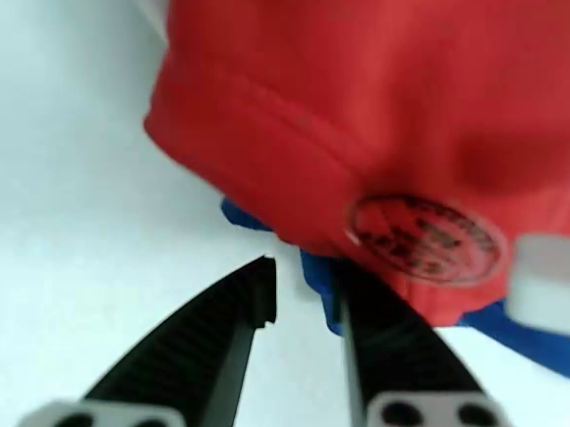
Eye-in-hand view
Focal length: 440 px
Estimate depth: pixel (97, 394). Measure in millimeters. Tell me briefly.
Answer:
Seen from the camera, pixel (97, 394) lies at a depth of 81mm.
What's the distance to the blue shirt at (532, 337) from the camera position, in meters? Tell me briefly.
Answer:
The distance between the lens and the blue shirt at (532, 337) is 0.122m.
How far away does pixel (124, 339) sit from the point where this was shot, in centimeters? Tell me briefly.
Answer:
Looking through the camera, pixel (124, 339) is about 15.7cm away.
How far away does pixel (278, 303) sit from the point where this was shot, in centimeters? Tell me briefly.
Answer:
Pixel (278, 303) sits 14.9cm from the camera.
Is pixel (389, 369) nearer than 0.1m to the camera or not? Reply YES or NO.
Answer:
YES
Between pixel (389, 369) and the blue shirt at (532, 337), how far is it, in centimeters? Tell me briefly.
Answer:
distance from the blue shirt at (532, 337) to pixel (389, 369) is roughly 6.0cm
